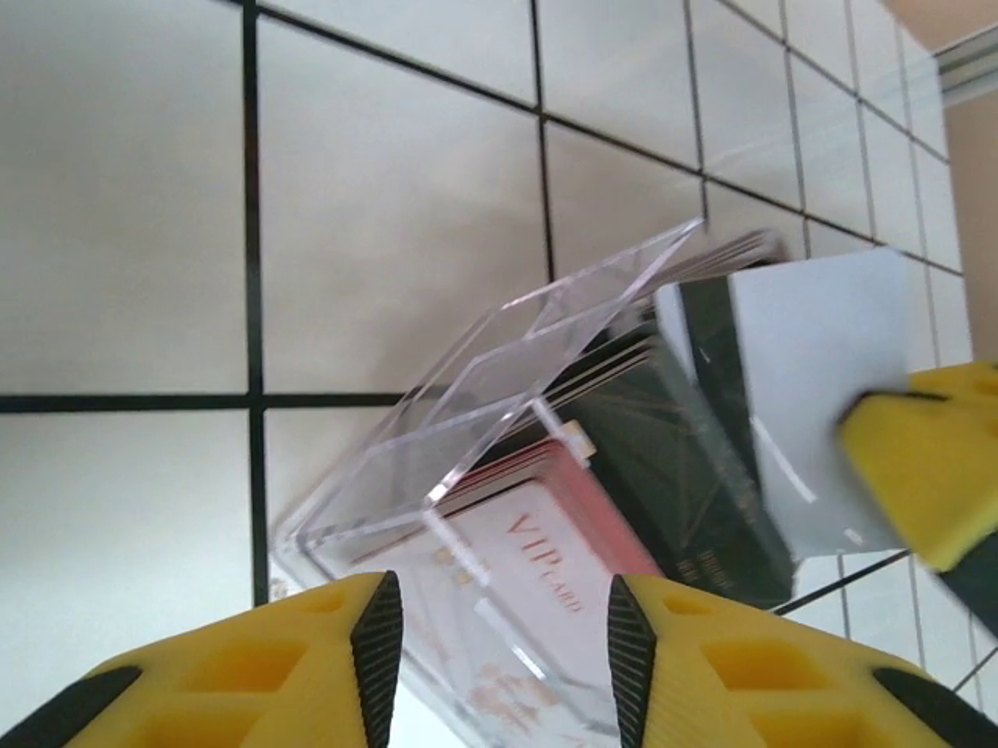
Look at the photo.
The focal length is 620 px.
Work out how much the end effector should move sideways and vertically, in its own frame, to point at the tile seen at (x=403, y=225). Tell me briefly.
Move 0.029 meters to the left and 0.033 meters up.
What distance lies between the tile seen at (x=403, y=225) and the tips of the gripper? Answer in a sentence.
From the end effector fingertips to the tile seen at (x=403, y=225) it is 0.117 meters.
